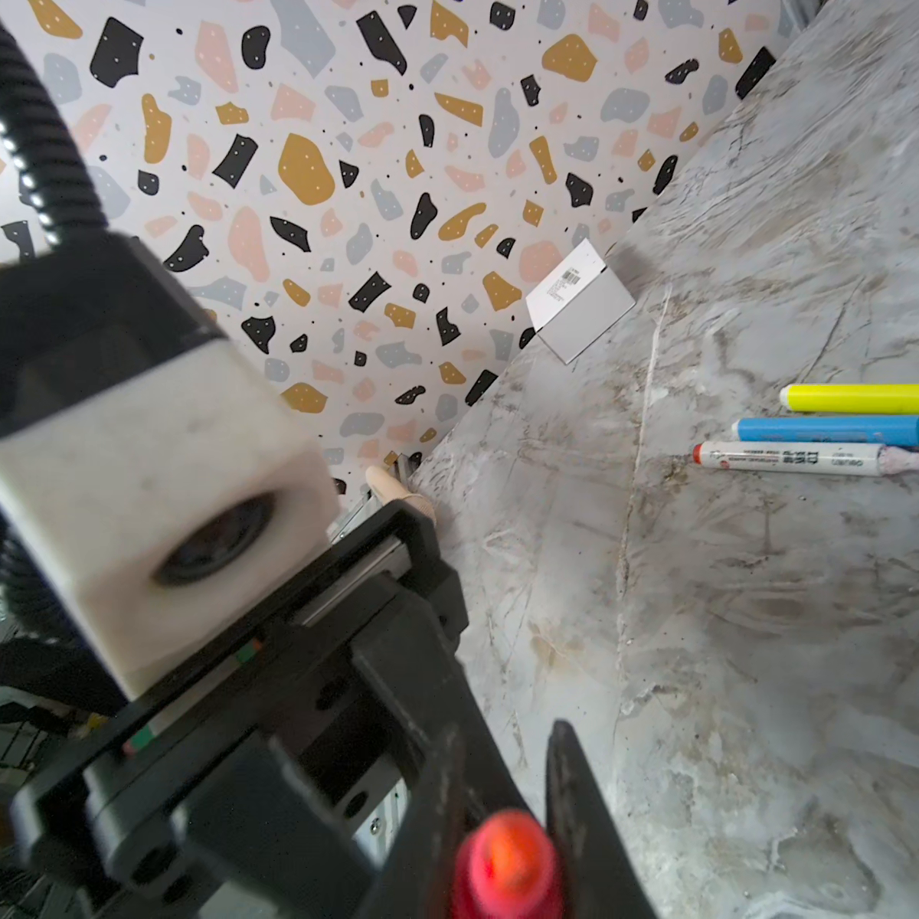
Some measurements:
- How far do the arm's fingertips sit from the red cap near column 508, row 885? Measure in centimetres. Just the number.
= 3.4
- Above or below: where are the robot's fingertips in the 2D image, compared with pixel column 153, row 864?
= above
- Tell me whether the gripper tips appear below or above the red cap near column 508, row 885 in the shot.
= above
